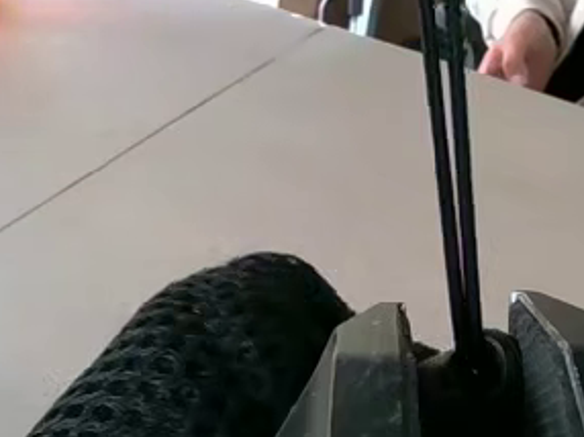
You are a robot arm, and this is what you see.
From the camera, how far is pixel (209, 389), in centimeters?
10
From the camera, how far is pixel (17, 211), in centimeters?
35
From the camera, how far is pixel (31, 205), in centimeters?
35
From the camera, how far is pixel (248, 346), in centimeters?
10
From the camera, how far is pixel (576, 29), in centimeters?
79
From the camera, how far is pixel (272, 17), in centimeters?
62
